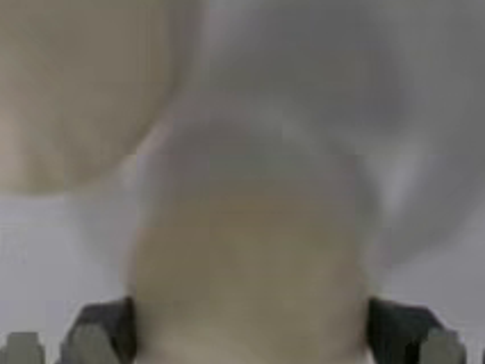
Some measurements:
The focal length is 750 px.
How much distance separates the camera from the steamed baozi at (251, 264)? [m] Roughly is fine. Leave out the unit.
0.22
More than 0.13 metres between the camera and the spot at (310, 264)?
Yes.
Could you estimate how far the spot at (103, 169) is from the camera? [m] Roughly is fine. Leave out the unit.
0.23
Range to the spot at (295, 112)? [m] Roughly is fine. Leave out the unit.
0.24
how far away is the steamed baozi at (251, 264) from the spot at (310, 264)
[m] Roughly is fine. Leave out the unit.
0.02
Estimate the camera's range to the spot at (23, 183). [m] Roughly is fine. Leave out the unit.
0.22
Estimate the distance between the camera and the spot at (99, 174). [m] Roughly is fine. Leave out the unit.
0.23
